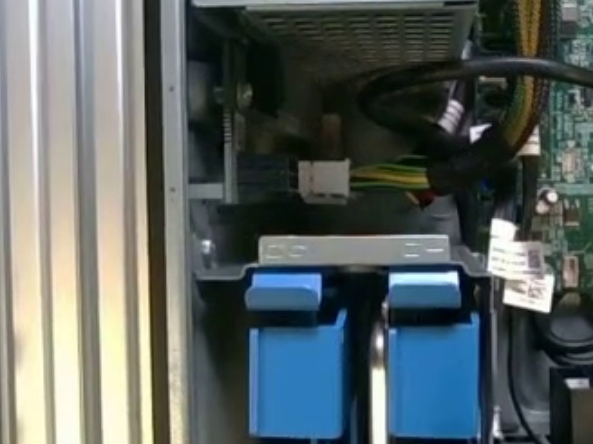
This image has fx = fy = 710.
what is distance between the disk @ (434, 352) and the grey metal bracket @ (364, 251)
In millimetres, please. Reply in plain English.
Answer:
The vector from the disk @ (434, 352) to the grey metal bracket @ (364, 251) has a length of 29 mm.
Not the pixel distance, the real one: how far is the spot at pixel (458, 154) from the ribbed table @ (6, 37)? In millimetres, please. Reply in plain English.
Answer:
Measured point to point, the spot at pixel (458, 154) and the ribbed table @ (6, 37) are 232 mm apart.
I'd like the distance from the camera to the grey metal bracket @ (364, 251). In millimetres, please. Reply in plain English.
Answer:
The range from the camera to the grey metal bracket @ (364, 251) is 164 mm.
